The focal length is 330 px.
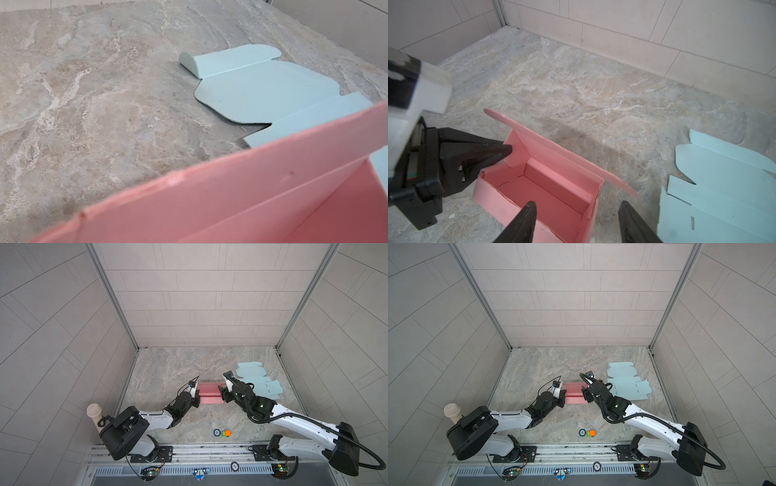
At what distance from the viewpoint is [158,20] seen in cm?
56.2

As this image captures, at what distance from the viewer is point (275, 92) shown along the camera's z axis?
477 mm

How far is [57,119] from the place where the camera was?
12.13 inches

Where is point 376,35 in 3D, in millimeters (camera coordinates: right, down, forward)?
(279, -117, 722)

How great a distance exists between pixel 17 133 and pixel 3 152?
0.027 meters

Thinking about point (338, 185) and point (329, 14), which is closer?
point (338, 185)

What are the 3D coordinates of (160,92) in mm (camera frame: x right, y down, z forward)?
(-41, -30, 406)

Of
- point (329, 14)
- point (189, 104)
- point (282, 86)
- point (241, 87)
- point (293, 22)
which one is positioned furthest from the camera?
point (329, 14)

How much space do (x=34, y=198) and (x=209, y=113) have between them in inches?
8.94

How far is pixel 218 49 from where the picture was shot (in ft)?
1.781

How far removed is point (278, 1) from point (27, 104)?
636mm

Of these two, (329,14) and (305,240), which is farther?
(329,14)

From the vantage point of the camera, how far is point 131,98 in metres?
0.375

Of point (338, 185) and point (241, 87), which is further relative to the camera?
point (241, 87)

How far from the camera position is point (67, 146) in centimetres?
28.5

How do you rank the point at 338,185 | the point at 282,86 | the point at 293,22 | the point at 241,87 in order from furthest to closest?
1. the point at 293,22
2. the point at 282,86
3. the point at 241,87
4. the point at 338,185

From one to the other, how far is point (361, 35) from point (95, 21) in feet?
1.547

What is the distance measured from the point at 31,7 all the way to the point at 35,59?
0.163m

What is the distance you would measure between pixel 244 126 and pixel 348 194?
236mm

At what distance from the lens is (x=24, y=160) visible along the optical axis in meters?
0.253

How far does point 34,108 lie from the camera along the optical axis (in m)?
0.308

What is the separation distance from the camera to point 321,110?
466mm

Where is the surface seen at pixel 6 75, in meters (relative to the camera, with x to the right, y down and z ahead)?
(-0.198, -0.051, 0.334)
